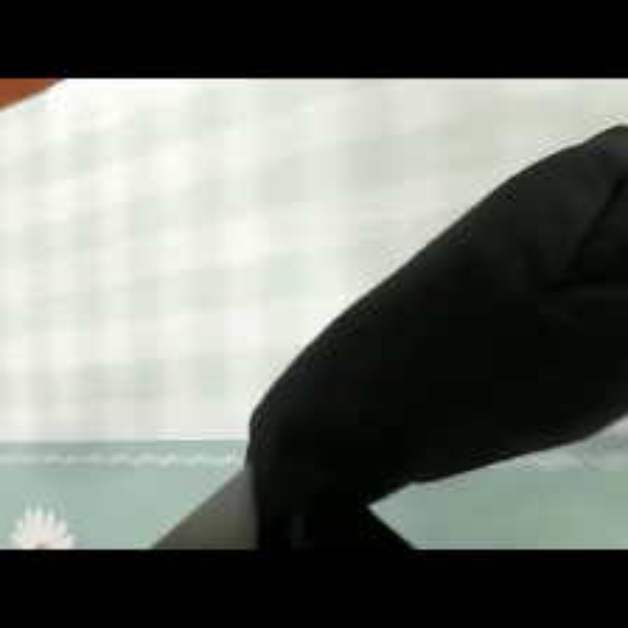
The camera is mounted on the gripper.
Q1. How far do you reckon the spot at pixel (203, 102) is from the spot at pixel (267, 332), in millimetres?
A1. About 224 mm.

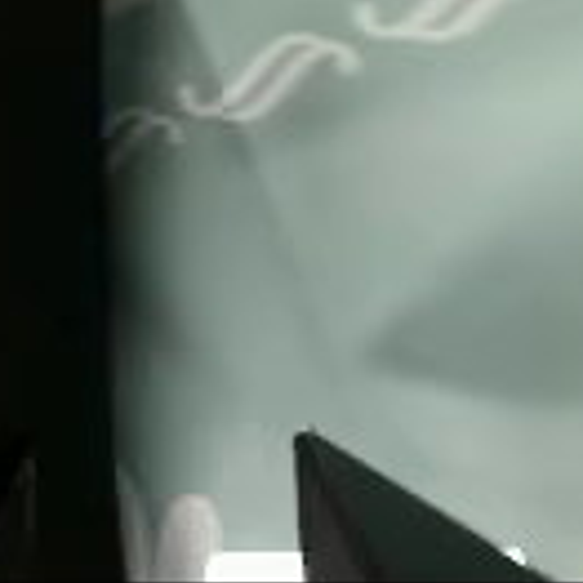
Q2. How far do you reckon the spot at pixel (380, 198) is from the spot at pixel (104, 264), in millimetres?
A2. About 62 mm.

